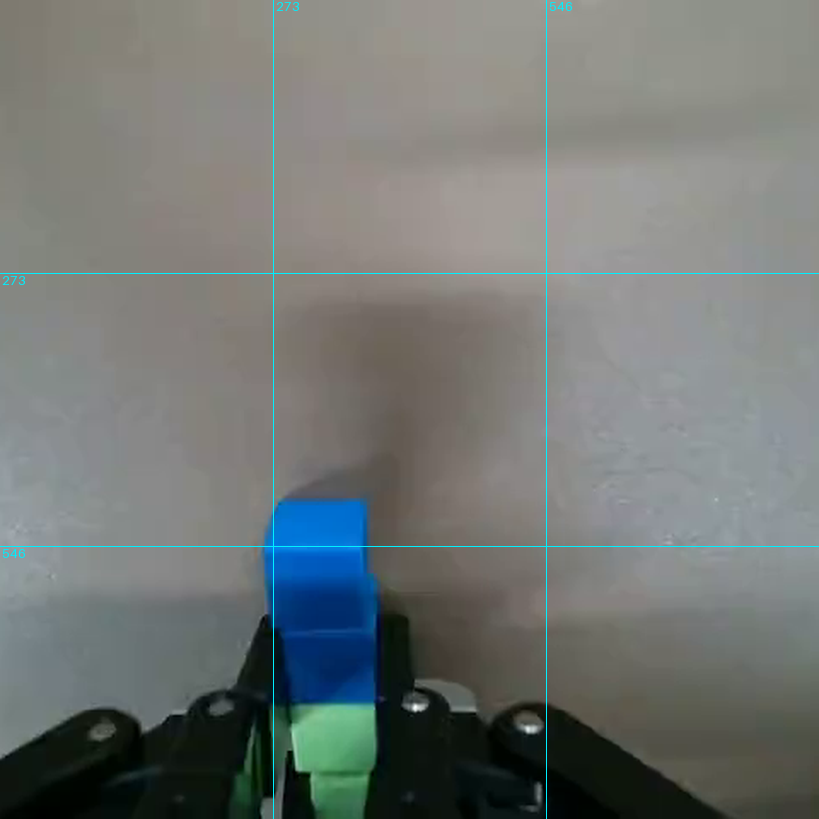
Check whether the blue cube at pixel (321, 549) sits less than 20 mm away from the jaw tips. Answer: No.
